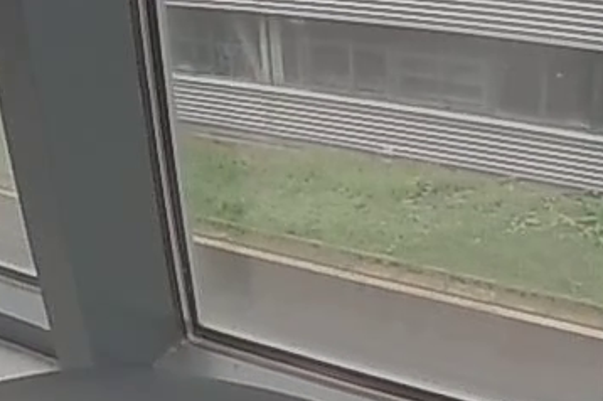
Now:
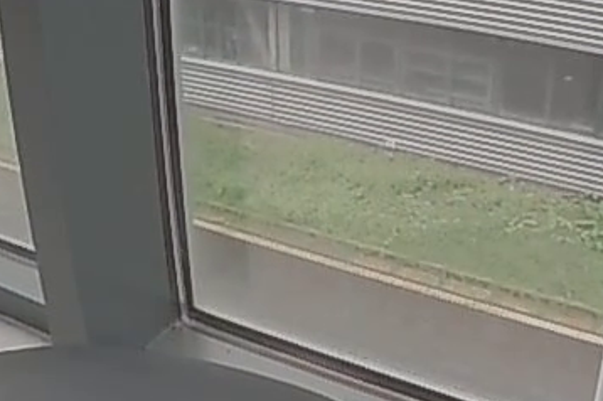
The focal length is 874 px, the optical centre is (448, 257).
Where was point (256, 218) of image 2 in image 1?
[257, 231]
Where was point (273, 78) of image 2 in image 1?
[267, 91]
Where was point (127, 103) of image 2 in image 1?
[122, 124]
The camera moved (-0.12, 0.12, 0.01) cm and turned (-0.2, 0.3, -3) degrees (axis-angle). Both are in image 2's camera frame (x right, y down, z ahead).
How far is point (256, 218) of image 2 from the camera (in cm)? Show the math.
Match in image 1: (257, 231)
Lens distortion: small
Without the rotation = (257, 231) rotated by (0.2, -0.3, 3) degrees = (254, 218)
Shift in x = 254 - 256 = -2 px, too small to triangulate
Depth: about 94.8 cm
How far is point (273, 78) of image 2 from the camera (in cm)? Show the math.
Match in image 1: (267, 91)
Lens distortion: small
Without the rotation = (267, 91) rotated by (0.2, -0.3, 3) degrees = (271, 78)
Shift in x = 271 - 273 = -2 px, too small to triangulate
Depth: about 86.0 cm
